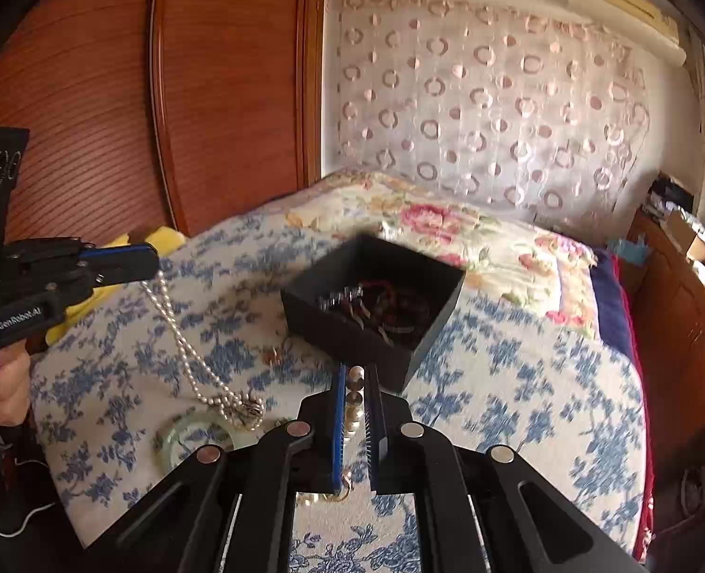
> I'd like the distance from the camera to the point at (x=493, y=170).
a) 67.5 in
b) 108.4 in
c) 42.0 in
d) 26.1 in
a
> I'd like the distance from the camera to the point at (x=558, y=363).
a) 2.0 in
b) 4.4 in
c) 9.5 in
c
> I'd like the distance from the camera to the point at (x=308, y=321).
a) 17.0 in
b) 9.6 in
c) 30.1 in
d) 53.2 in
b
